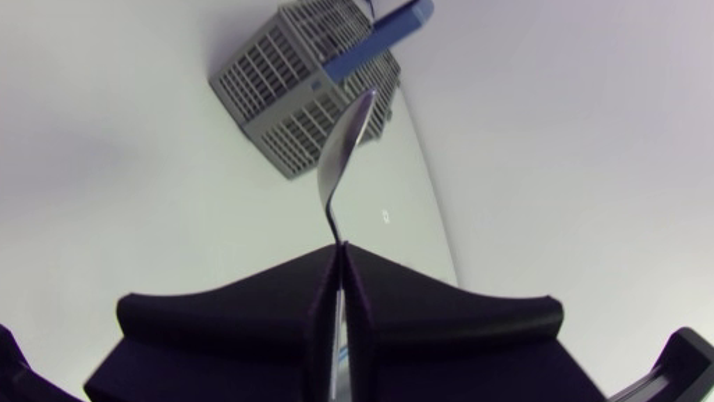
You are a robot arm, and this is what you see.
How far from the point at column 508, row 164 is the point at column 203, row 221, in centimetres? Digits only.
Answer: 62.4
Is the point at column 203, row 221 less than 12 cm out from the lens? (Y/N)
Answer: N.
So how far away from us is the point at column 535, row 281 in this picture, in centimetres? Digits only.
Answer: 59.0
The point at column 508, row 164 — depth, in centimetres? Digits only.
Answer: 64.7
